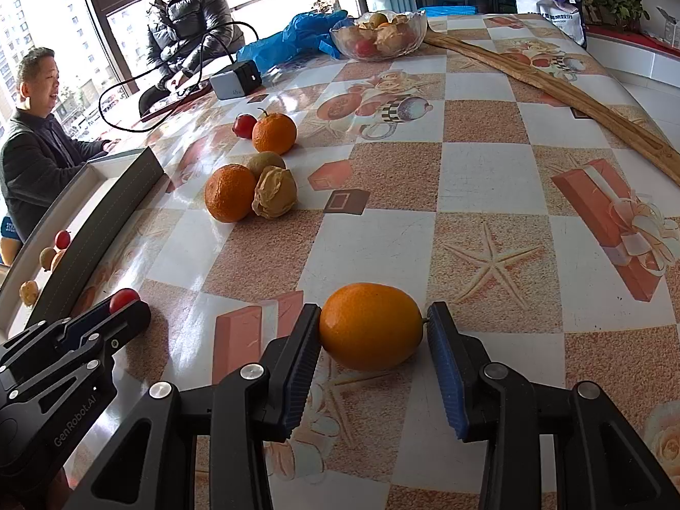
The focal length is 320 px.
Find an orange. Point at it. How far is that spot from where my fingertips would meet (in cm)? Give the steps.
Where the fingertips would meet: at (378, 317), depth ≈ 12.9 cm
Orange: at (370, 325), depth ≈ 10.0 cm
Forward = object depth - fingertip depth = 10.0 - 12.9 = -2.9 cm
Right of the fingertips ≈ -0.3 cm
Down from the fingertips ≈ -0.5 cm
Straight-line distance = √(forward² + right² + down²) = √((-2.9)² + (-0.3)² + (-0.5)²) = 3.0 cm
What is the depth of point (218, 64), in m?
0.58
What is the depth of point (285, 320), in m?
0.14
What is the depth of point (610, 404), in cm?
5.4
